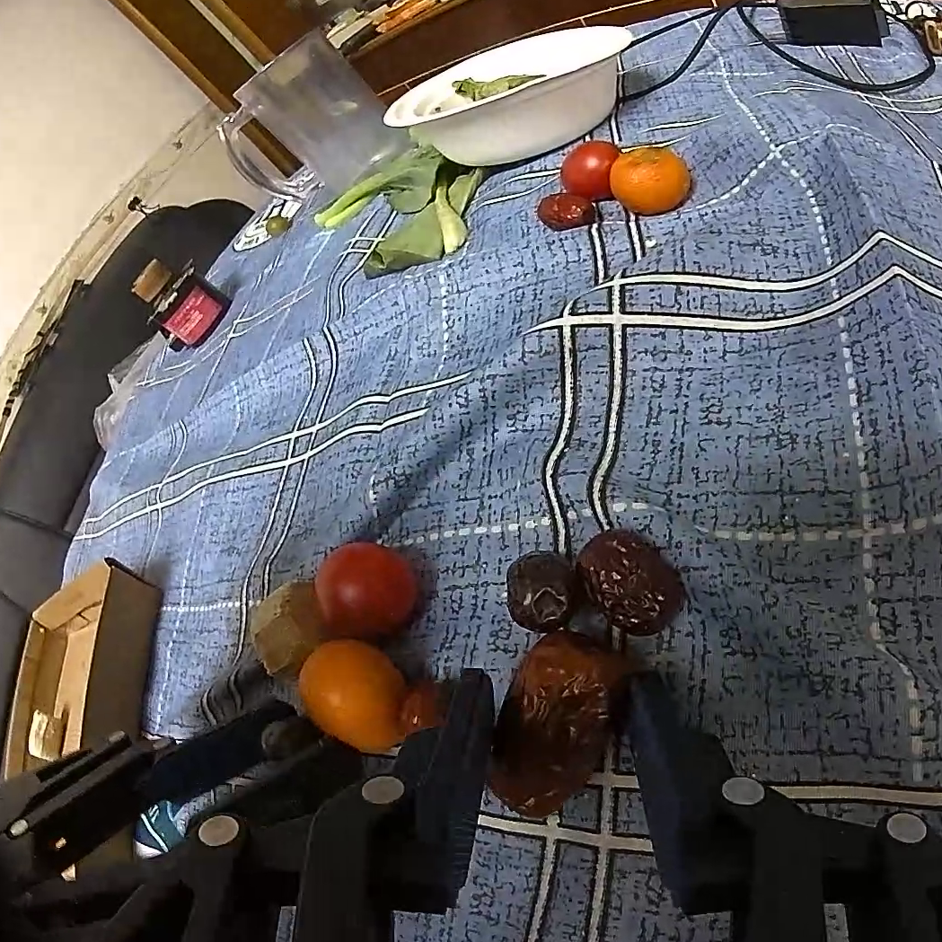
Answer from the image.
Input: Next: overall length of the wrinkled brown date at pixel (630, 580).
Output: 0.027 m
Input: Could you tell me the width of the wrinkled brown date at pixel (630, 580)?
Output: 0.019 m
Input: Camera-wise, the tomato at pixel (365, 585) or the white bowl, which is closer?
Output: the tomato
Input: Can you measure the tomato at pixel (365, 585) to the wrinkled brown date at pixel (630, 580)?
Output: 0.077 m
